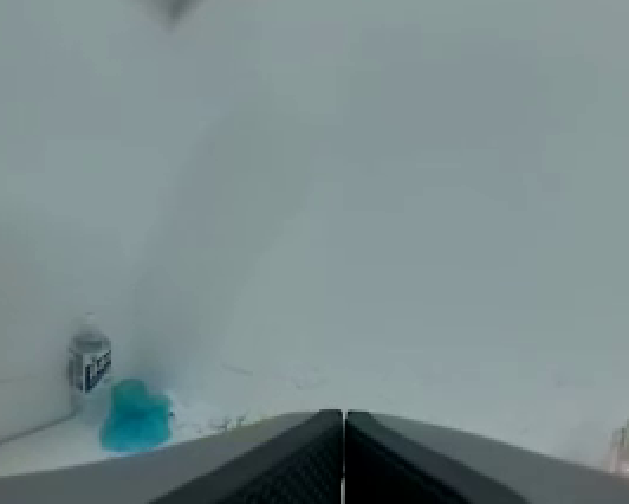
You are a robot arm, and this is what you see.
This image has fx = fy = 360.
the spot at pixel x=183, y=339 depth from viewpoint (millimetres): 659
camera depth of the spot at pixel x=483, y=287 (millimetres): 481
camera range to the spot at pixel x=166, y=405 (millimetres): 621
point-to-point distance the spot at pixel x=166, y=405–the spot at pixel x=211, y=190 (millimetres): 404
